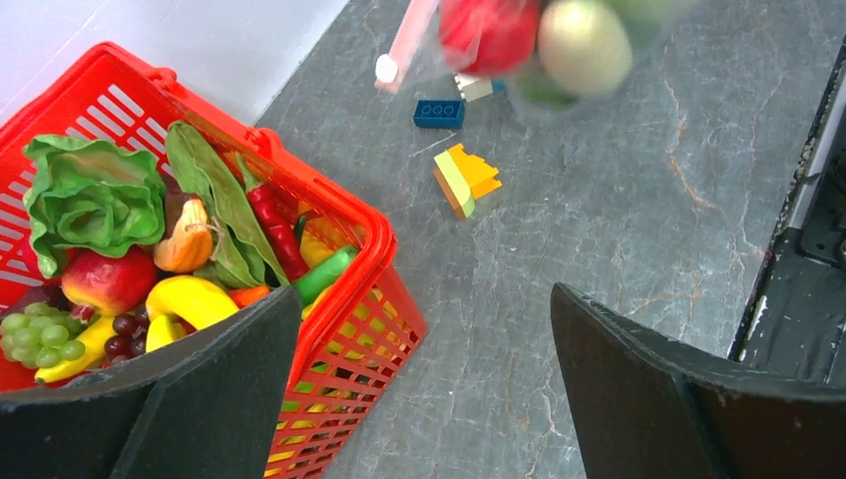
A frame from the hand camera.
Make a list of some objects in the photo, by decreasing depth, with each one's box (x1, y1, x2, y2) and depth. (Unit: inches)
blue toy brick: [413, 100, 465, 129], 22.7 in
orange toy block: [447, 143, 502, 200], 19.8 in
yellow toy banana: [35, 315, 115, 383], 16.0 in
red toy chili pepper: [237, 155, 308, 282], 15.5 in
red toy pomegranate: [61, 245, 158, 321], 15.3 in
green leafy toy vegetable: [23, 135, 166, 278], 15.0 in
green leafy toy vegetable: [166, 122, 288, 288], 14.5 in
yellow toy banana: [146, 275, 238, 330], 13.8 in
red plastic basket: [0, 43, 427, 478], 12.4 in

